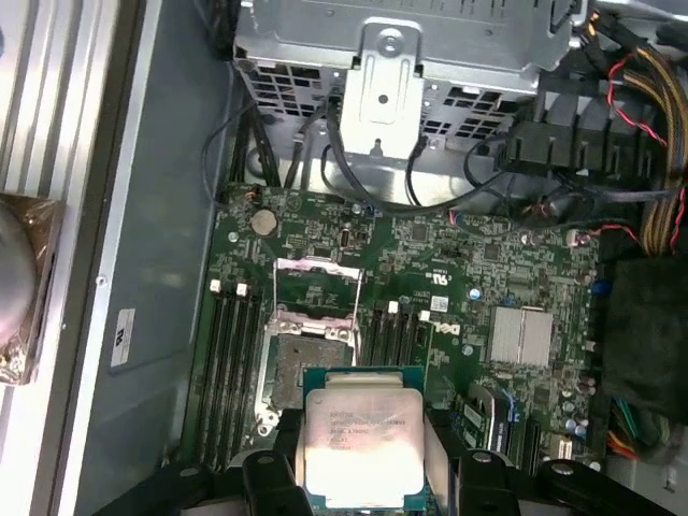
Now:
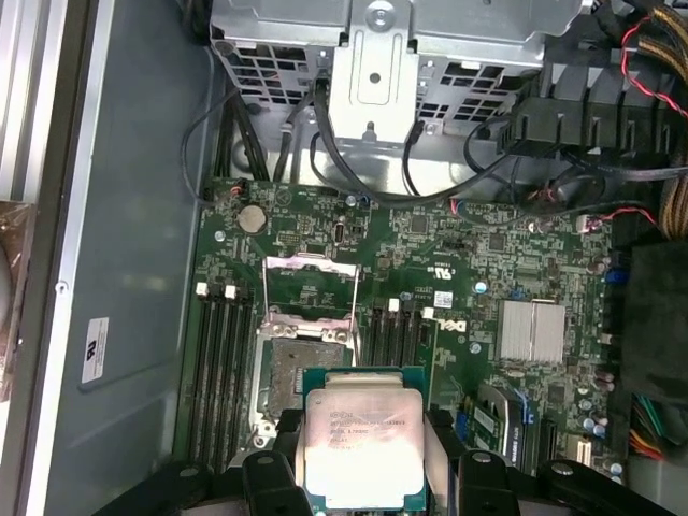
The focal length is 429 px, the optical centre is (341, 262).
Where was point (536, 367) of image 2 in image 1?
[524, 370]
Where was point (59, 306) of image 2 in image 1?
[99, 297]
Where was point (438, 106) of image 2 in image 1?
[440, 124]
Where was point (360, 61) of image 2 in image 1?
[370, 83]
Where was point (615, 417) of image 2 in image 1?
[595, 419]
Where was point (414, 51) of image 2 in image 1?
[420, 75]
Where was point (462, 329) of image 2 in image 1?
[456, 332]
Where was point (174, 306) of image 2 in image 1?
[189, 301]
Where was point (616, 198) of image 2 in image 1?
[603, 215]
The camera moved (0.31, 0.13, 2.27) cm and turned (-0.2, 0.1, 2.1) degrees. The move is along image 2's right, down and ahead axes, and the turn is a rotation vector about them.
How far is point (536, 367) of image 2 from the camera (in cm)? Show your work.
Match in image 1: (524, 370)
Lens distortion: small
With the camera's turn undone = (524, 370) rotated by (0.2, -0.1, -2.1) degrees = (527, 362)
Shift in x = 527 - 536 = -9 px, too small to triangulate
Depth by eye ≈ 30.7 cm
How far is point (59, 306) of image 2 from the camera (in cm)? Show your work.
Match in image 1: (99, 297)
Lens distortion: small
With the camera's turn undone = (99, 297) rotated by (0.2, -0.1, -2.1) degrees = (100, 304)
Shift in x = 100 - 59 = 41 px
Pixels from centre = 100 - 341 = -241 px
Depth = (focal length * move right - pixels from centre * move ahead) / shift = (429 * 0.31 - (-241) * 2.27) / 41 = (132.99 - (-547.07)) / 41 = 680.06 / 41 = 16.6 cm
